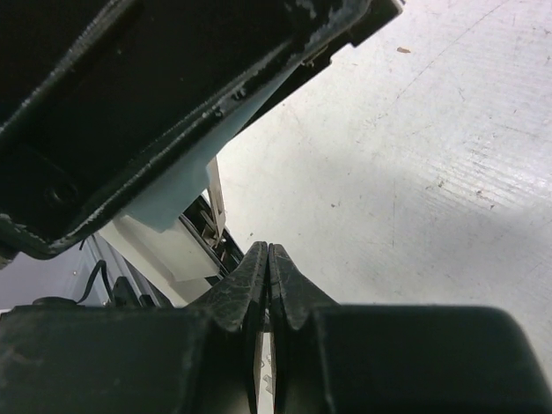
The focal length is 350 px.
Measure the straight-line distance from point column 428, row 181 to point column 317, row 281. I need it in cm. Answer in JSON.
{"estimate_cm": 11.5}

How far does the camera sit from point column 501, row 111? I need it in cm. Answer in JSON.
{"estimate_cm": 21.2}

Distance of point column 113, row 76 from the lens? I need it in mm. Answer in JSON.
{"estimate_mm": 62}

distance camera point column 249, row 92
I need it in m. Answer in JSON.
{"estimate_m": 0.063}

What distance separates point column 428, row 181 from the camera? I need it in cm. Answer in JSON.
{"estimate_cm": 23.5}

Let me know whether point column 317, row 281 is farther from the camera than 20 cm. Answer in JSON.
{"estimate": true}

